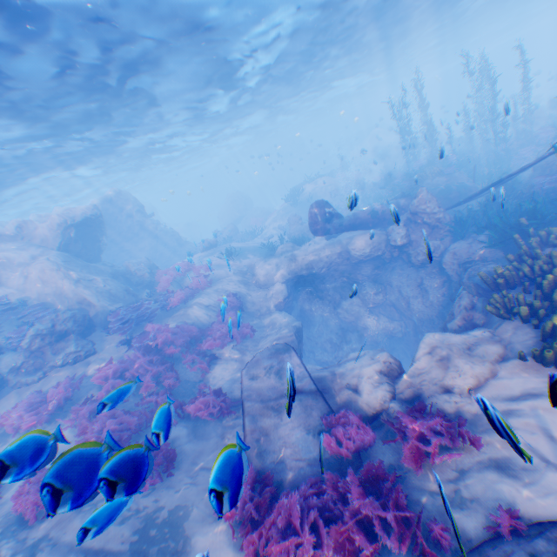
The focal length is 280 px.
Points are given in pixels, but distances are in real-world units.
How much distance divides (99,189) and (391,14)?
122ft

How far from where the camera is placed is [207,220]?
57.1 metres

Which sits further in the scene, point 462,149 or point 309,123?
point 309,123

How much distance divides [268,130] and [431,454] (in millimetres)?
51871

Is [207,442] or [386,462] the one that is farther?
[207,442]

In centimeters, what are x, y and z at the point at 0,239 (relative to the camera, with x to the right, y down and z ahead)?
(-1729, -241, 1731)

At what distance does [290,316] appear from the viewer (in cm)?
1479

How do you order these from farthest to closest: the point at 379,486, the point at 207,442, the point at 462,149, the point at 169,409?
the point at 462,149 → the point at 207,442 → the point at 379,486 → the point at 169,409

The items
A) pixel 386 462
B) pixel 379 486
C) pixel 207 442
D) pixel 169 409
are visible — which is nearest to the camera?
pixel 169 409

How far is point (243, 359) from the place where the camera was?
11.7m

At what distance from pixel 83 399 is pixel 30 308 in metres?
6.54

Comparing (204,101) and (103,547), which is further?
(204,101)

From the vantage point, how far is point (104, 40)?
1104cm

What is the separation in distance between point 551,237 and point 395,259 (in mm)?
7175

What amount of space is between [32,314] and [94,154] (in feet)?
55.5

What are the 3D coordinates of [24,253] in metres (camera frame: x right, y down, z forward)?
(-14.33, -1.40, 15.73)

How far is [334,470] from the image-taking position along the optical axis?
5.57 m

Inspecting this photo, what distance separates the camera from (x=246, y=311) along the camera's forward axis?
1586 centimetres

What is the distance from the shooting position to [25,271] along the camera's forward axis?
14.8 m

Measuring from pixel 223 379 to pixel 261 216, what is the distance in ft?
94.6

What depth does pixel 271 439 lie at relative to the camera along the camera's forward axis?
6352 mm

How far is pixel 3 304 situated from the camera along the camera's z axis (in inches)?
531

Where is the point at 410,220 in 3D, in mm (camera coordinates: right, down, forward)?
(6795, -2982, 14352)
